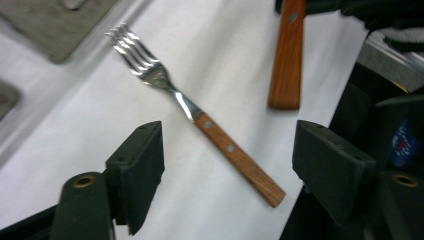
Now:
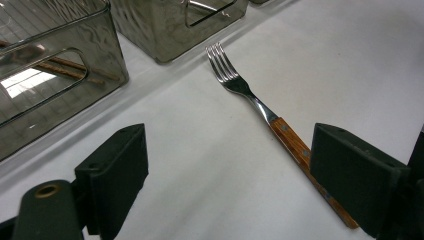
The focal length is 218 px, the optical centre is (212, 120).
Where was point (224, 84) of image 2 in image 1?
[141, 76]
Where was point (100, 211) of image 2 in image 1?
on the gripper
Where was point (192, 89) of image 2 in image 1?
[104, 91]
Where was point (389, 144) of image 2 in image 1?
[314, 112]
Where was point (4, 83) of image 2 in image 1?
out of view
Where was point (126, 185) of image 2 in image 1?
on the gripper
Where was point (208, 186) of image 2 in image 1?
hidden
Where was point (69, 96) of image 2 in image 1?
out of view
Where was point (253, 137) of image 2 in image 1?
[180, 136]
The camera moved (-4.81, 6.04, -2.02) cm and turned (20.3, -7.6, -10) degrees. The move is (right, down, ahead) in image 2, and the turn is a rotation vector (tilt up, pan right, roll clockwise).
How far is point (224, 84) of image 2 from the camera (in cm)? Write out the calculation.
Same point in image 1: (141, 76)
Lens distortion: small
Corrected for the turn = (141, 76) rotated by (-20.3, 7.6, 10) degrees = (174, 145)
Parallax in y = 145 - 84 = 61 px
Pixels from centre = 145 - 120 = 25 px
Depth = (focal length × move down - pixels from centre × move ahead) / parallax = (218 × 6.04 - 25 × (-2.02)) / 61 = (1316.72 - (-50.5)) / 61 = 1367.22 / 61 = 22.4 cm
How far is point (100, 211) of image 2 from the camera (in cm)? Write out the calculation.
Same point in image 1: it moves with the camera, so can't triangulate
Depth by eye ≈ 6.4 cm
